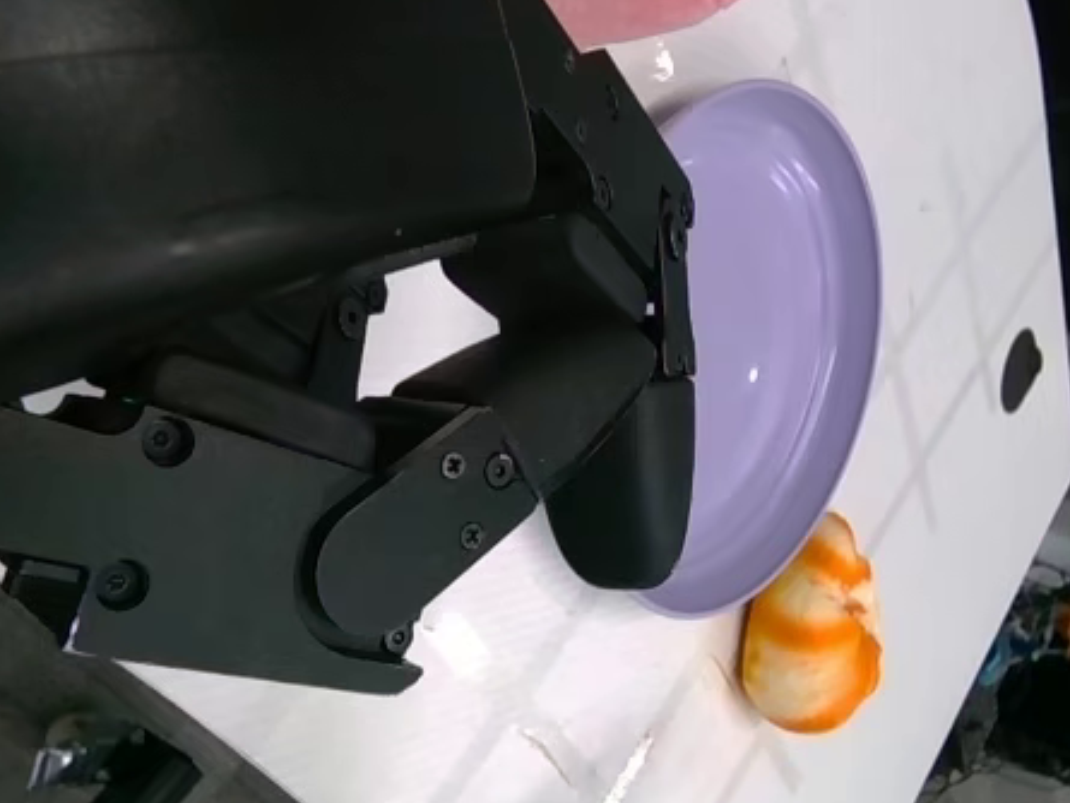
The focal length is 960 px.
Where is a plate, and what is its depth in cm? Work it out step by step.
Position in the image: (794, 342)
Opposite edges: (755, 593), (776, 79)
Size in pixels = sqrt((776 - 755)^2 + (593 - 79)^2) = 514 px
True size ≈ 20.5 cm
Distance from the camera = focal length * true size / size in pixels = 960 * 20.5 / 514 = 38.3 cm
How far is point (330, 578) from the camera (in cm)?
9.3
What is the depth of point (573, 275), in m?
0.123
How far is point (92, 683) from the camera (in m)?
0.968
